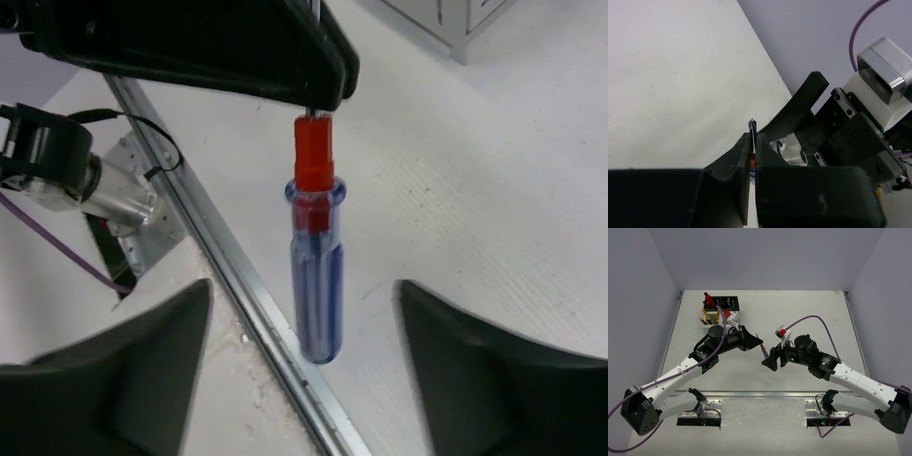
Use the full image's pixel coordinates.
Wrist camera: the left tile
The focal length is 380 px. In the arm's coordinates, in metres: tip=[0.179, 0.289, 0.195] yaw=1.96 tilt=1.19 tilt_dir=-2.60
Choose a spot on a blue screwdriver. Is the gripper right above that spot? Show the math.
Blue screwdriver: at (315, 276)
Spot straight below the gripper: (390, 325)
Error right in the image ≈ 0.009 m (measured parallel to the ground, though from here the point appears left of the landing spot)
Error up in the image ≈ 0.002 m
Image right, in the arm's axes = (cos(yaw), sin(yaw)) = (cos(1.96), sin(1.96)) = (-0.379, 0.925)
Image up, in the arm's axes = (-sin(yaw), cos(yaw)) = (-0.925, -0.379)
Move = error right × image right + error up × image up = 0.009 × (-0.379, 0.925) + 0.002 × (-0.925, -0.379) = (-0.005, 0.008) m
New position = tip + move = (0.179, 0.289) + (-0.005, 0.008) = (0.174, 0.297) m
Distance to move = √((-0.005)² + 0.008²) = 0.009 m
Lined up (within 0.02 m)? 0.009 < 0.02, so yes
